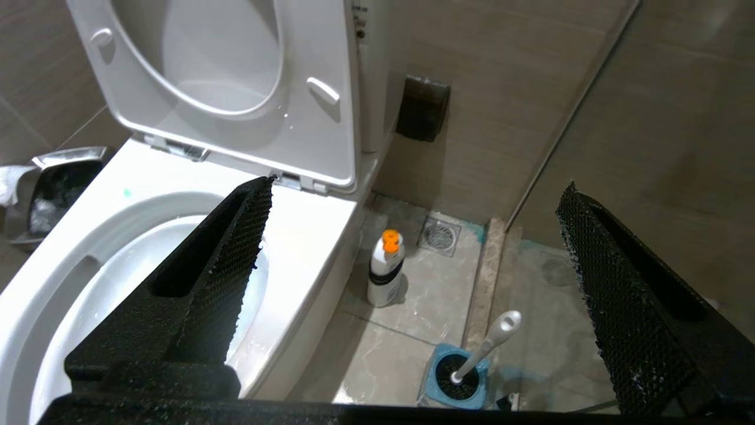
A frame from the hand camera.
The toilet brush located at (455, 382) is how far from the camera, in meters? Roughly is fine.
0.67m.

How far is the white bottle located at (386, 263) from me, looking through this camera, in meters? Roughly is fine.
0.73m.

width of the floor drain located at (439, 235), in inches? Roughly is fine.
4in.

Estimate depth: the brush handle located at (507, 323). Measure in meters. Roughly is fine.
0.47m.

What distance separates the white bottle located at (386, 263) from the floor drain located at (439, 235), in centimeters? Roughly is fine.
33cm.

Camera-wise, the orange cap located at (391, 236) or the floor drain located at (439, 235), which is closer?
The orange cap.

